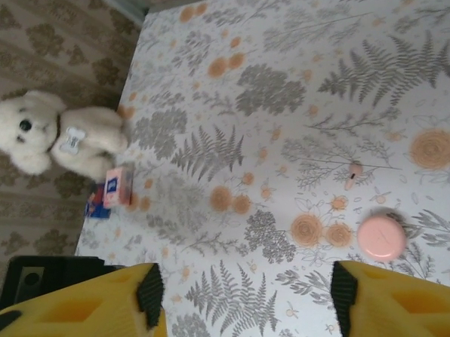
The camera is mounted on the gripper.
### Pushed sideways the short way to the frame's border, which border does the earbud at pixel (355, 167) hit, right or left?
[A] left
[B] right
B

### If the camera were level and pointing due north, would the earbud at pixel (355, 167) be toward the west or east?
[A] east
[B] west
A

